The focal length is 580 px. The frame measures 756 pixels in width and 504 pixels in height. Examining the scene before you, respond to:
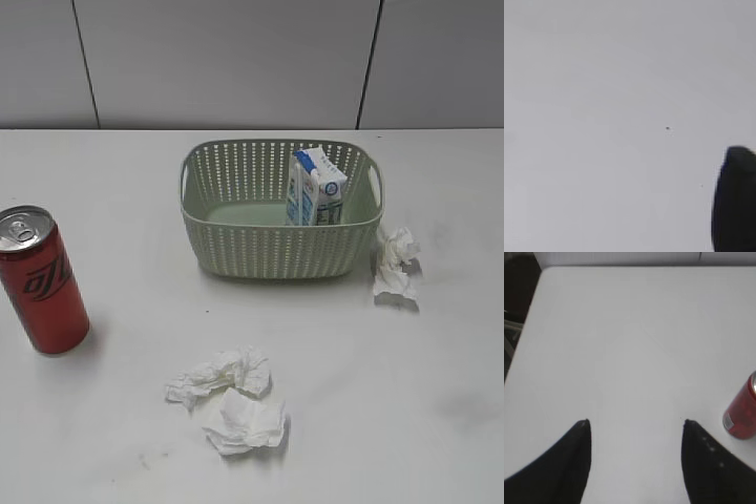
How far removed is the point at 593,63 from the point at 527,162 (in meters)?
0.09

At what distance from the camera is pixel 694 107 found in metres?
0.39

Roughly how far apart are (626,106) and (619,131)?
2.0 centimetres

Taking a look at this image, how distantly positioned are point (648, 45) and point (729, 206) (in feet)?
1.03

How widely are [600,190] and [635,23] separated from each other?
0.14m

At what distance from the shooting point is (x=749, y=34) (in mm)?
431

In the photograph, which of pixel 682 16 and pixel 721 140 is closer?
pixel 721 140

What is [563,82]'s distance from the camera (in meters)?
0.40

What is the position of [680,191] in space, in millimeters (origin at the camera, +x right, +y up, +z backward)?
(30, -39, -358)

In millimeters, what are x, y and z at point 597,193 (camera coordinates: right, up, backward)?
(-20, -41, -353)

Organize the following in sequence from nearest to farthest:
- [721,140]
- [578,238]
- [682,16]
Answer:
[578,238]
[721,140]
[682,16]

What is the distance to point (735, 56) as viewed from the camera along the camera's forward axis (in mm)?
420

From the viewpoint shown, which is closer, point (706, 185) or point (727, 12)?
point (706, 185)

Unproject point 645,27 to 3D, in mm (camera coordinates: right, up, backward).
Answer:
(12, 73, -429)

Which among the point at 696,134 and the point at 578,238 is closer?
the point at 578,238

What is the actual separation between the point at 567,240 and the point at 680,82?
13.7 cm

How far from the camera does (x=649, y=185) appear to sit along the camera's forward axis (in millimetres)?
359

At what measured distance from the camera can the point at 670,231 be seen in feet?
1.13

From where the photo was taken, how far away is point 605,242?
1.106 feet

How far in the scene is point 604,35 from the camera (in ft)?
1.38

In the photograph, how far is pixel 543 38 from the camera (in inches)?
16.38

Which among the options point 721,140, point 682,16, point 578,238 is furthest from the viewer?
point 682,16

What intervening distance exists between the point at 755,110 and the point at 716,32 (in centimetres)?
7.1
